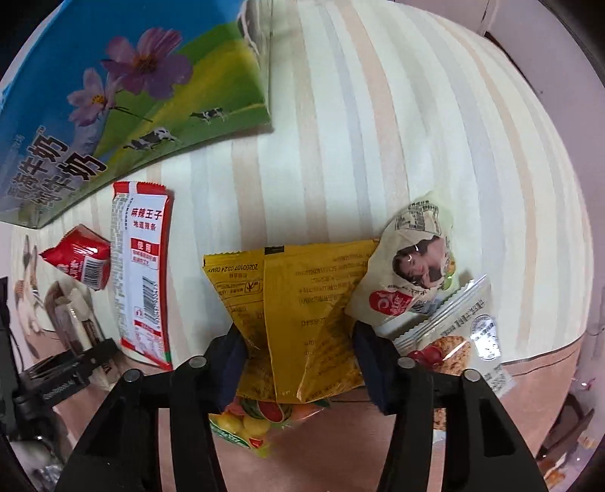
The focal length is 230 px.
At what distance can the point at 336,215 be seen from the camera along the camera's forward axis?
4.10 inches

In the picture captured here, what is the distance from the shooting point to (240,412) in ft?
0.371

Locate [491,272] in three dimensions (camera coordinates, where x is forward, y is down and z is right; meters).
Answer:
(0.090, 0.008, 0.099)

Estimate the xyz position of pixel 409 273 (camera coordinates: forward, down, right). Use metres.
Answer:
(0.089, 0.007, 0.045)

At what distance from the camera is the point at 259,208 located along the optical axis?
110mm

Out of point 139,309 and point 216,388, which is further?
point 139,309

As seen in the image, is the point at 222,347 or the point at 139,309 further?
the point at 139,309

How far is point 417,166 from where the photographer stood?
0.321 feet

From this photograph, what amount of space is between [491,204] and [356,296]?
3.50 inches

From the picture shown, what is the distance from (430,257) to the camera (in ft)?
0.287

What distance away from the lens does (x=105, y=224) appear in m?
0.128

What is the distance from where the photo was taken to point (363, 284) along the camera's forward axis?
0.309ft

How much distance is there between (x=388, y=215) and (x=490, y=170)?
0.070 meters

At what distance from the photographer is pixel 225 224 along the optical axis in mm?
113

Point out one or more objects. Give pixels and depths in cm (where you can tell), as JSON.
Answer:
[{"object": "yellow pack", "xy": [310, 303], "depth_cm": 9.2}, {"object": "long red-and-white pack", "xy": [142, 273], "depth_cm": 12.1}, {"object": "red pouch", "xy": [79, 261]}, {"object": "clear cereal-bar pack", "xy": [454, 341]}, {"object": "large milk carton box", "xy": [132, 95], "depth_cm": 4.8}, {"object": "fruit-candy bag", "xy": [246, 420], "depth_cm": 11.4}]

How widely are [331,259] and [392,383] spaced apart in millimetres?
54

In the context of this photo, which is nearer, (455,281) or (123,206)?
(455,281)
